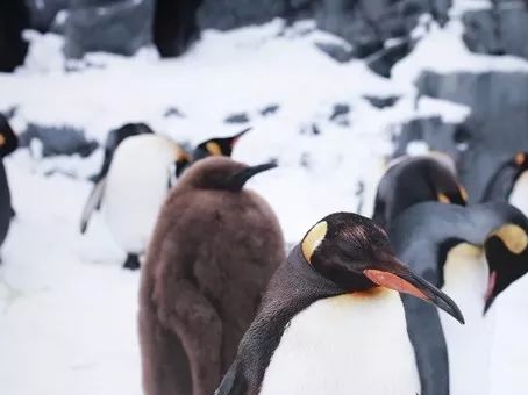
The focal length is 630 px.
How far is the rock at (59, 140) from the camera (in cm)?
281.8
